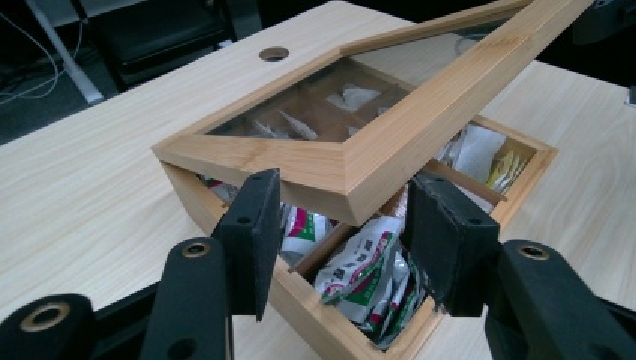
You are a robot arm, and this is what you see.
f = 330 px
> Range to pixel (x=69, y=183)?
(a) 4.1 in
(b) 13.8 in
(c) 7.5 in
(b) 13.8 in
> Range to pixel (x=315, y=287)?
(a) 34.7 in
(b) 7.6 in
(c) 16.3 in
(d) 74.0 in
(b) 7.6 in
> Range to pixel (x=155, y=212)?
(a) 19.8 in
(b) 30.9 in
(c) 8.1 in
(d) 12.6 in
(d) 12.6 in
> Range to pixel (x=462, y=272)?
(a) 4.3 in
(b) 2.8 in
(b) 2.8 in
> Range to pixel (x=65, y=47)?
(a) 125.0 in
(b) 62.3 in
(b) 62.3 in
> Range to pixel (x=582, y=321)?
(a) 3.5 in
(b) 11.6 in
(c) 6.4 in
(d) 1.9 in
(d) 1.9 in
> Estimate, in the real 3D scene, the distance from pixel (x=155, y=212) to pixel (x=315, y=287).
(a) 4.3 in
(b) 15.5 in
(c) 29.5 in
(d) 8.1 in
(d) 8.1 in
